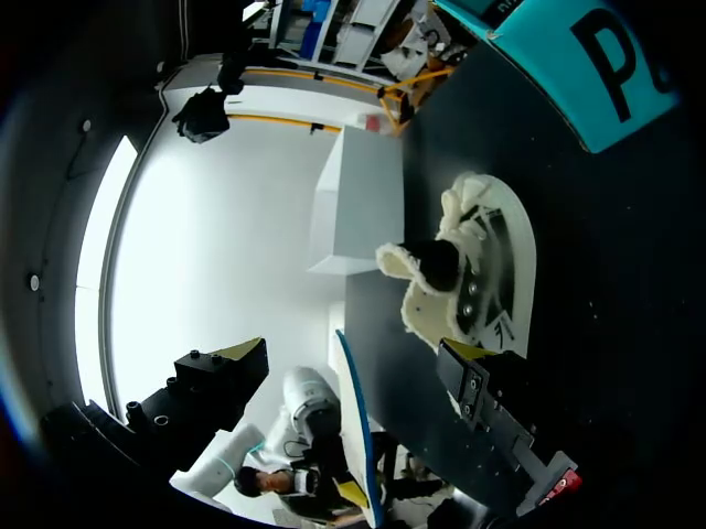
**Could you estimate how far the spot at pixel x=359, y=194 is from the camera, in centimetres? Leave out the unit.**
43.2

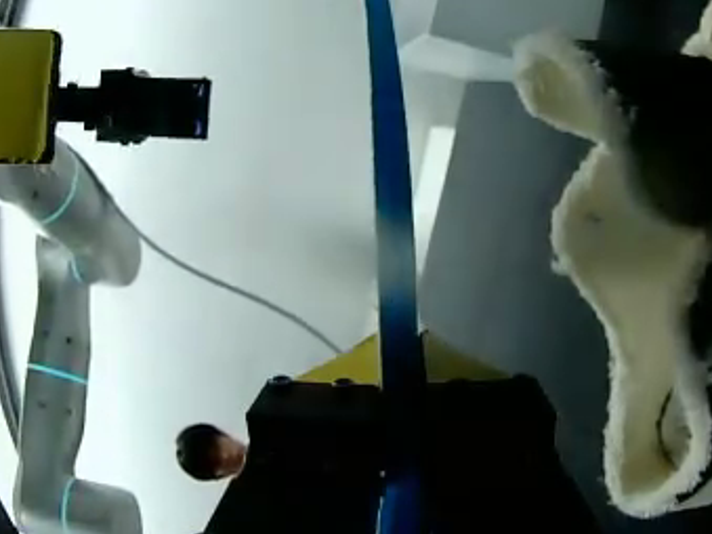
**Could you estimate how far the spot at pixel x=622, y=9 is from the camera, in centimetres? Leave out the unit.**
24.9

